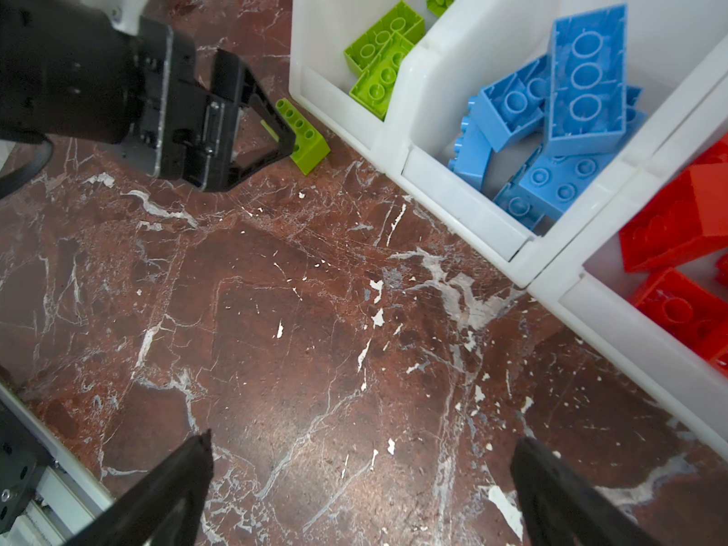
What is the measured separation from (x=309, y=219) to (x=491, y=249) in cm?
15.2

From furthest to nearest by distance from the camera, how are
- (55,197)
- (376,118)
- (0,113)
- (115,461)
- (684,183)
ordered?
(55,197), (115,461), (376,118), (684,183), (0,113)

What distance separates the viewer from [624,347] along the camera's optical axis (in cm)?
15.7

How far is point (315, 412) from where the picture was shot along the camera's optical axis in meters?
0.227

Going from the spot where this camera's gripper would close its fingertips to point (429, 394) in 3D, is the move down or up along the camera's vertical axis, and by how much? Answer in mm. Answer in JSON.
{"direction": "down", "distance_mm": 27}

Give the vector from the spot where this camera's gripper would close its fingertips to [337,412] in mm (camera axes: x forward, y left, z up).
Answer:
(129, 16, -44)

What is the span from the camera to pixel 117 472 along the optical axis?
261 millimetres

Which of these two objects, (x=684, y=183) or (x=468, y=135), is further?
(x=468, y=135)

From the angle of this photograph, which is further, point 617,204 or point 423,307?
point 423,307

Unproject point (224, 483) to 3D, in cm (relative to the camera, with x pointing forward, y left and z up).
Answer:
(23.3, 10.8, -15.2)

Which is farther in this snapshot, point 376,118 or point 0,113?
point 376,118

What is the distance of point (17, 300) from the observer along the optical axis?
1.153ft

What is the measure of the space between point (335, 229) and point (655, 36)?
0.241 meters

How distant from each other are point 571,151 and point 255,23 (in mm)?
363

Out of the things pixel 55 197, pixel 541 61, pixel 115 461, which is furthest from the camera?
pixel 55 197

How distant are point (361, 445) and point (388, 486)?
0.029m

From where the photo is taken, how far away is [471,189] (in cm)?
18.8

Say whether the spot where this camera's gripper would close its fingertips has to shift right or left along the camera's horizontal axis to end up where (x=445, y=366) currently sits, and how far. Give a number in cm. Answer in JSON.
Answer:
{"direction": "right", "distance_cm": 5.9}

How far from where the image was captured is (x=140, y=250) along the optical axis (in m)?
0.316

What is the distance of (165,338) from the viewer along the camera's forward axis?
0.281m

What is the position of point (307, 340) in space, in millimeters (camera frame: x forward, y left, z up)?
(242, 45, -50)

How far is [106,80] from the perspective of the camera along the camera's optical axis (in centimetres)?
13.7

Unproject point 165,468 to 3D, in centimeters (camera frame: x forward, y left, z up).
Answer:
(7.6, 5.0, -4.6)

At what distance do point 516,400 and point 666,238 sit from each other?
0.114 meters

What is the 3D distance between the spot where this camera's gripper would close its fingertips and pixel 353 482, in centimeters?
14.3

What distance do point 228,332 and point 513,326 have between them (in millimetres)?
225

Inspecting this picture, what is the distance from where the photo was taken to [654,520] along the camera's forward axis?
0.547 feet
